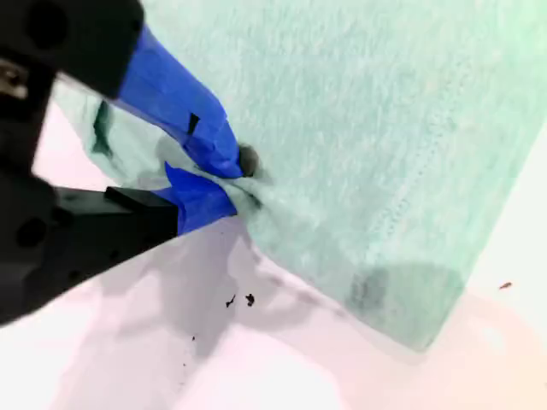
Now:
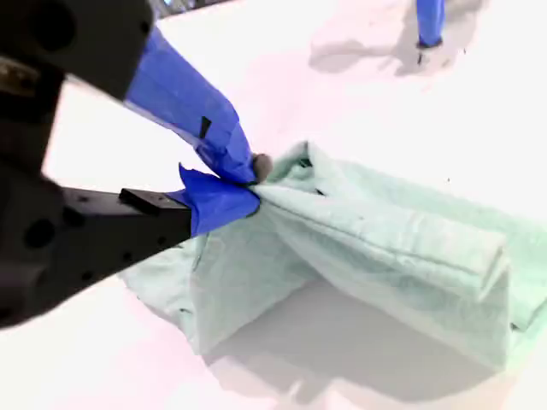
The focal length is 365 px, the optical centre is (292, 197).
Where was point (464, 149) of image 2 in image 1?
out of view
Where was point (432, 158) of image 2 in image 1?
out of view
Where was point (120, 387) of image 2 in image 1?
out of view
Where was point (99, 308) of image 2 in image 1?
out of view
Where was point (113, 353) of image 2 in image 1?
out of view
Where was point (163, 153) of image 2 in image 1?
out of view
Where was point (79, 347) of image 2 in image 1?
out of view
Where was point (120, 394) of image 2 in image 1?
out of view
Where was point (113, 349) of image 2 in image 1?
out of view
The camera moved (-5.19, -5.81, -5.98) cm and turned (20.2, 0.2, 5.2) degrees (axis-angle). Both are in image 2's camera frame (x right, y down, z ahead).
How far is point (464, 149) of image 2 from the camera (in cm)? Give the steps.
In image 1: out of view, so can't triangulate
Depth by eye ≈ 22.9 cm
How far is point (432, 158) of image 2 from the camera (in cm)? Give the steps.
In image 1: out of view, so can't triangulate
Depth by eye ≈ 23.6 cm
